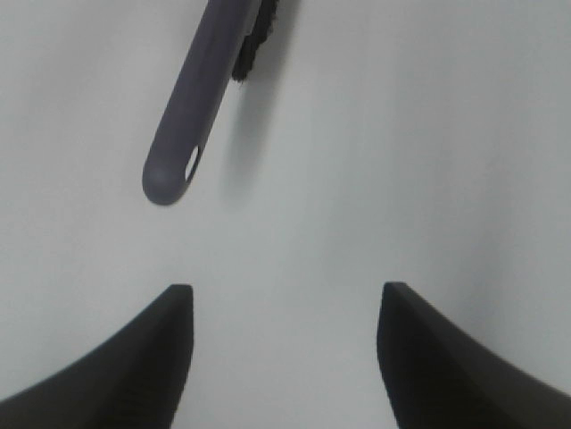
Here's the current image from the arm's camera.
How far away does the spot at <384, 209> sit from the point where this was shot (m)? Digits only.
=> 0.411
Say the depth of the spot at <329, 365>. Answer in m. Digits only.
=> 0.398
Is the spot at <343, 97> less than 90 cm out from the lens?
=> yes
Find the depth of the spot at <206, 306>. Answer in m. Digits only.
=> 0.393
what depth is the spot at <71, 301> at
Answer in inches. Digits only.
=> 15.2
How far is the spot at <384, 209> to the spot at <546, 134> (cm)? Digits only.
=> 17.4
